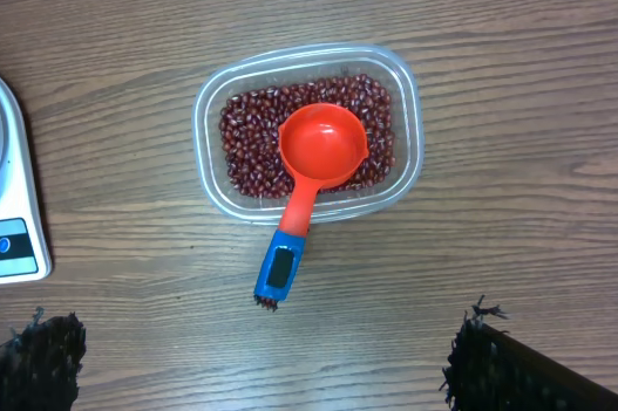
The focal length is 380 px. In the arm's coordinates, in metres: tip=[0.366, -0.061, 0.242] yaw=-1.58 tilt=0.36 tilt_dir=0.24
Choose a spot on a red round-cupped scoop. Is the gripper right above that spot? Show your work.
Red round-cupped scoop: pixel (319, 148)
Spot straight below the gripper: (295, 230)
Offset right in the image ≈ 0.015 m
Offset up in the image ≈ 0.057 m
Image right, in the arm's axes = (cos(yaw), sin(yaw)) = (cos(-1.58), sin(-1.58)) = (-0.009, -1.000)
Image up, in the arm's axes = (-sin(yaw), cos(yaw)) = (1.000, -0.009)
Move = offset right × image right + offset up × image up = 0.015 × (-0.009, -1.000) + 0.057 × (1.000, -0.009) = (0.057, -0.016) m
Goal = tip + move = (0.366, -0.061) + (0.057, -0.016) = (0.423, -0.077) m
Distance to move = √(0.057² + (-0.016)²) = 0.059 m
Lined up (within 0.02 m)? 0.059 ≥ 0.02, so no
